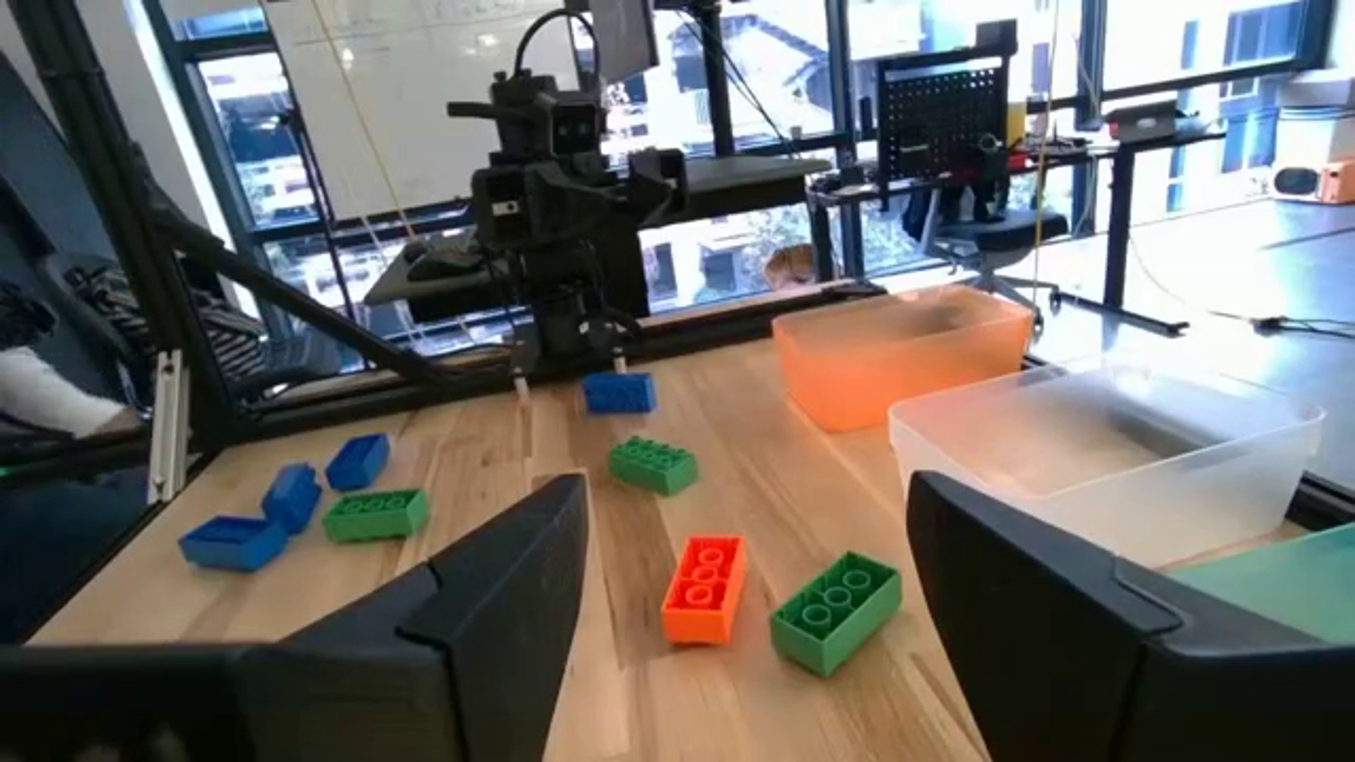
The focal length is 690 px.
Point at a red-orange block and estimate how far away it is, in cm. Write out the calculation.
Pixel: (703, 589)
Opposite edges: (671, 581), (737, 596)
Size in pixels = √((737 − 671)² + (596 − 581)²) = 68 px
Physical size ≈ 3.6 cm
Depth = focal length × physical size ÷ size in pixels = 690 × 3.6 ÷ 68 = 36.5 cm
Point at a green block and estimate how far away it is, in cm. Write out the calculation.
Pixel: (850, 602)
Opposite edges: (786, 657), (885, 568)
Size in pixels = √((885 − 786)² + (657 − 568)²) = 133 px
Physical size ≈ 6.8 cm
Depth = focal length × physical size ÷ size in pixels = 690 × 6.8 ÷ 133 = 35.3 cm
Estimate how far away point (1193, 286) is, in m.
2.96
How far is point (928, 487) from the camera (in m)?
0.10
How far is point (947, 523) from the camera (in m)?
0.09
